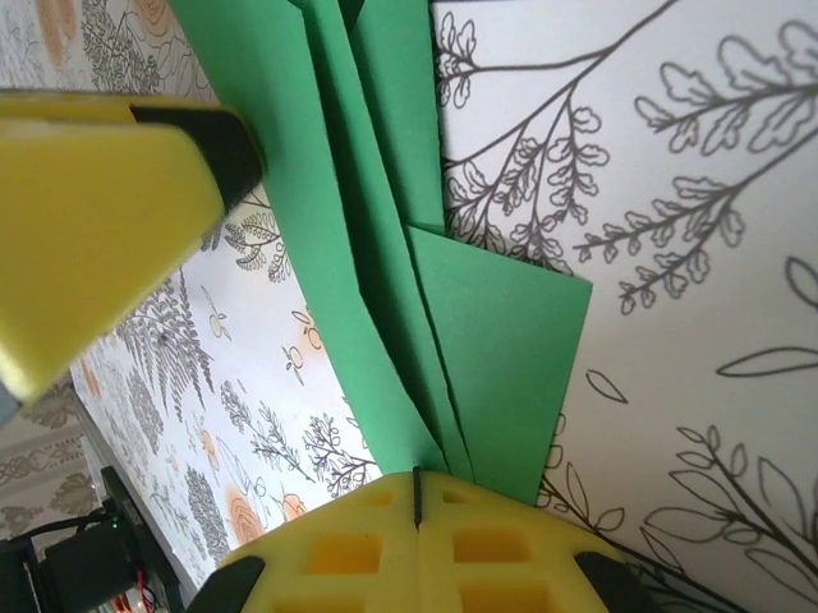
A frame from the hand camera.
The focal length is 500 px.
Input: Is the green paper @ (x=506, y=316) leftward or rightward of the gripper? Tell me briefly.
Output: Pretty sure it's right.
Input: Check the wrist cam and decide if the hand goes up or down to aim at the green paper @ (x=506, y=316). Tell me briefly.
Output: Move the hand up.
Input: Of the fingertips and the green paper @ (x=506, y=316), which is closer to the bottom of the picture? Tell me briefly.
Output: The fingertips are closer to the bottom edge than the green paper @ (x=506, y=316).
